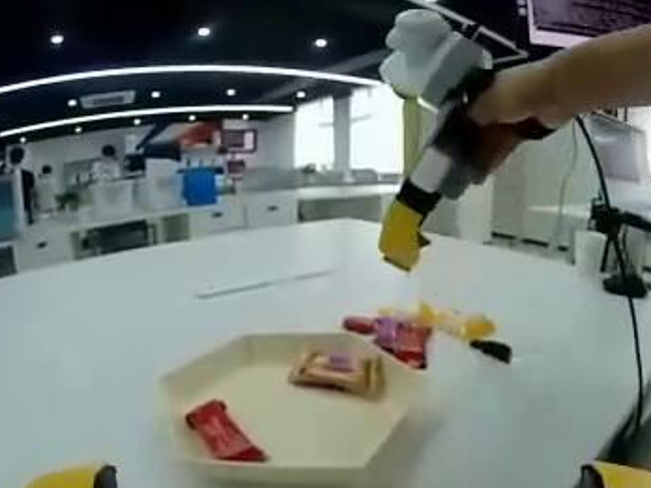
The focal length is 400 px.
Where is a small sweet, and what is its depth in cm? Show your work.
Position in the image: (347, 373)
Endpoints: (297, 368), (382, 378)
Apparent span = √((382 − 297)² + (378 − 368)²) = 86 px
True span ≈ 7.8 cm
Depth = focal length × true span / apparent span = 400 × 7.8 / 86 = 36.3 cm
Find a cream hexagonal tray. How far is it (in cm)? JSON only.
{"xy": [318, 434], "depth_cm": 28.5}
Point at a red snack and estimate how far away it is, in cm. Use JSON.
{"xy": [210, 419], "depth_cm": 27.4}
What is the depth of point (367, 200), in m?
3.248
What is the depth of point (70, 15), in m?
2.286
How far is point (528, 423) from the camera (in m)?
0.293
